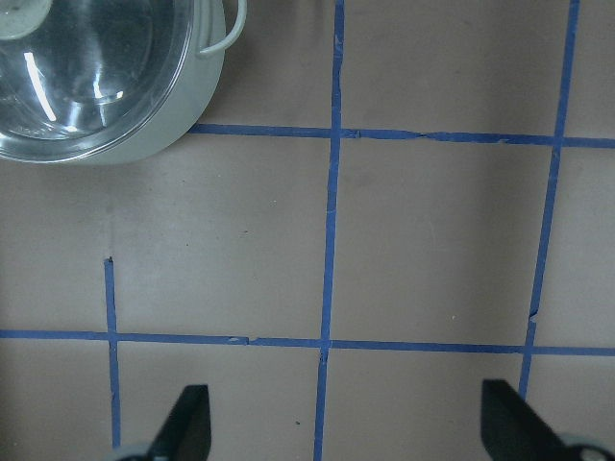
the spot at pixel (162, 302) depth (from camera): 505 mm
Distance (the spot at pixel (243, 264), the spot at pixel (451, 49)): 314 mm
the spot at pixel (243, 264) depth from viewpoint: 497 mm
the spot at pixel (90, 254) ↔ the spot at pixel (160, 424) distance: 220 mm
the spot at pixel (90, 254) distance from lens: 495 mm
sensor-to-spot at pixel (160, 424) distance: 534 mm
distant one of the spot at pixel (599, 38), the spot at pixel (553, 376): The spot at pixel (553, 376)
